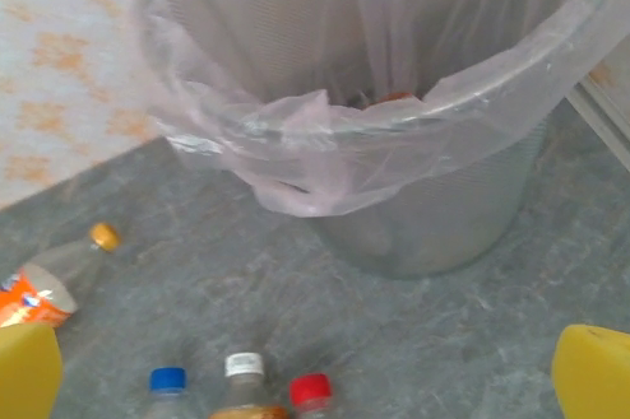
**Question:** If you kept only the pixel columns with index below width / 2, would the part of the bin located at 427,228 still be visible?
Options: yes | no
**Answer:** no

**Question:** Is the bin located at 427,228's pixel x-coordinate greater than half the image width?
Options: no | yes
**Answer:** yes

